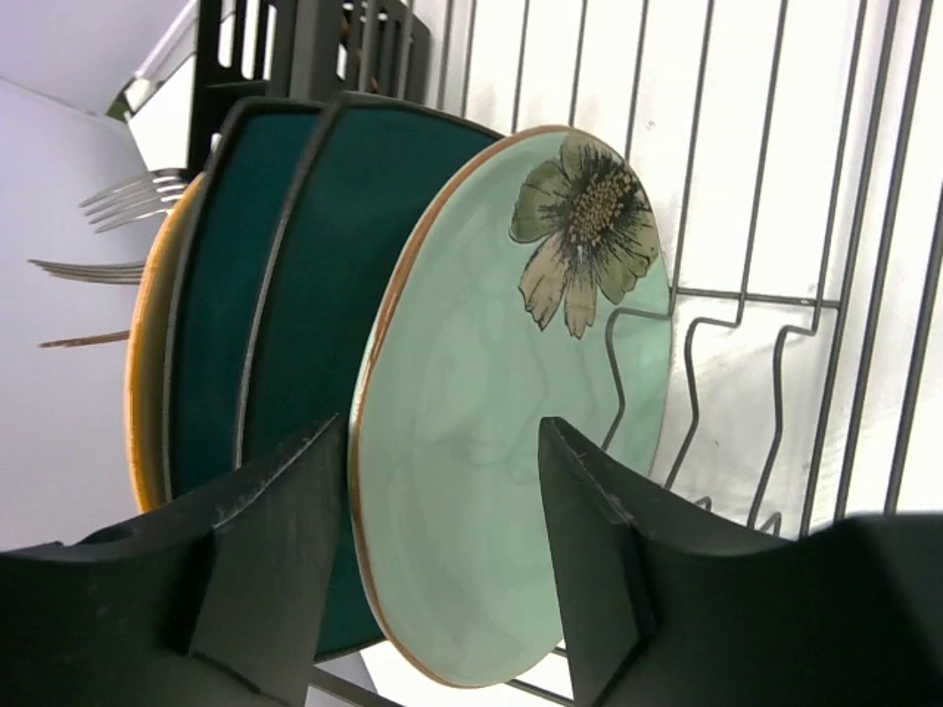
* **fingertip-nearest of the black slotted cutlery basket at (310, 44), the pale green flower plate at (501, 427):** the pale green flower plate
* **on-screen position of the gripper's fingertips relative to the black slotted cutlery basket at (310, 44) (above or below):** below
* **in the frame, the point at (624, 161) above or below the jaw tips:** above
